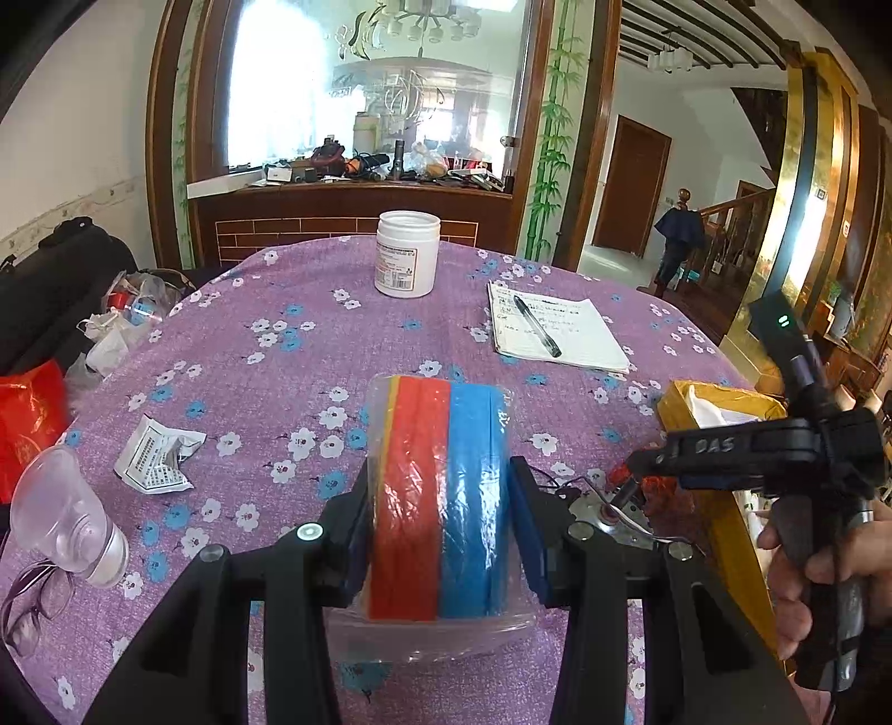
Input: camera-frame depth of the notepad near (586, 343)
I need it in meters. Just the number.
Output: 0.410
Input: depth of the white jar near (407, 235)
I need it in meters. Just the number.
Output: 0.406
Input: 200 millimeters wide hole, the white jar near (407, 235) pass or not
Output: yep
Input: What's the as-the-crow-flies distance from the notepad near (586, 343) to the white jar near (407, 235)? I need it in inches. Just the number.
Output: 10.5
